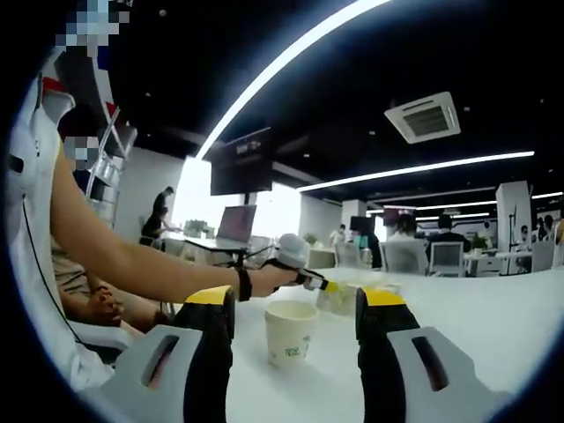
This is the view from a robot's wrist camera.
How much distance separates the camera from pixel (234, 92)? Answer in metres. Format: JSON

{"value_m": 2.368}

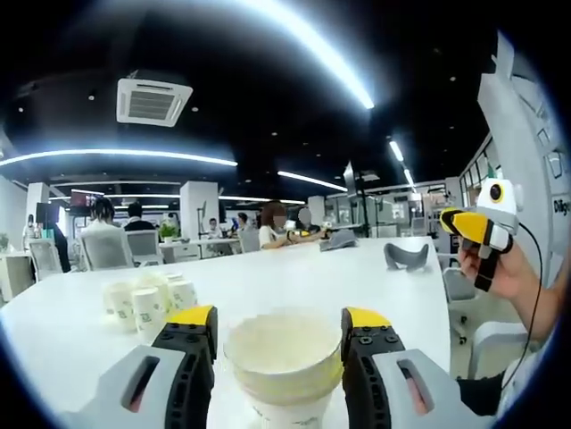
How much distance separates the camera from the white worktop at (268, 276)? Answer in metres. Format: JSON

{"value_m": 0.661}

